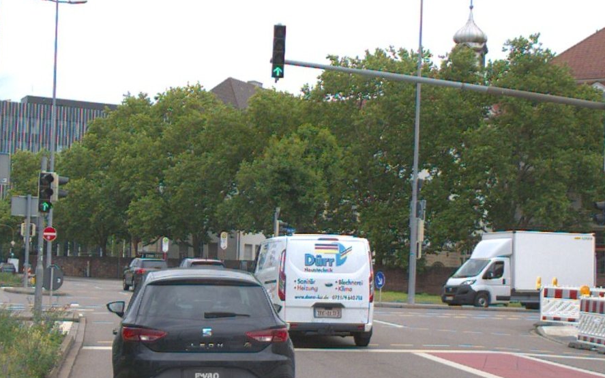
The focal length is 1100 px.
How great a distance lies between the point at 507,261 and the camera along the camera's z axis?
152 feet

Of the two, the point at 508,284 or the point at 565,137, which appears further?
the point at 565,137

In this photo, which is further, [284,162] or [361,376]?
[284,162]

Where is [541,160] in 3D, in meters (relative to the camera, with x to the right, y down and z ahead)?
(17.05, -1.92, 80.45)

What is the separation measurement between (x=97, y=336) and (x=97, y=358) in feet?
16.5

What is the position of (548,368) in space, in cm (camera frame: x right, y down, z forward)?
(381, 266, 1725)

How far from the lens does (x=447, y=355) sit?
63.4 ft

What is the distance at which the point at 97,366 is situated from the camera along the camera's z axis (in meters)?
16.2

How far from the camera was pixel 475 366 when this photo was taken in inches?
684

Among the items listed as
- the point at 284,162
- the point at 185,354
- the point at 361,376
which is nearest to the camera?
the point at 185,354

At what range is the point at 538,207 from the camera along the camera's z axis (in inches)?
3138

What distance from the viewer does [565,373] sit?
16586 mm

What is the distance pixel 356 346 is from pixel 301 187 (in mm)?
51762

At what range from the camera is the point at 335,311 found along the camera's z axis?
765 inches

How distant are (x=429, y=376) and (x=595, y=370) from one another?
3548 mm

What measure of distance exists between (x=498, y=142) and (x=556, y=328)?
50.8 m

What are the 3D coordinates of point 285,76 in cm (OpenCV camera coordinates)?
(-38, -231, 2398)

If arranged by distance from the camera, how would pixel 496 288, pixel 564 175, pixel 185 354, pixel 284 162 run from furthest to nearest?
pixel 564 175 > pixel 284 162 > pixel 496 288 > pixel 185 354

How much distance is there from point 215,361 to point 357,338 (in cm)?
1087

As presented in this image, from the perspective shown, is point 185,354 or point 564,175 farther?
point 564,175

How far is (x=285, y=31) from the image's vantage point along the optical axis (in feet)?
78.2

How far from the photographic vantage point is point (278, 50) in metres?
23.9

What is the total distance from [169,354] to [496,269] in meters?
38.2
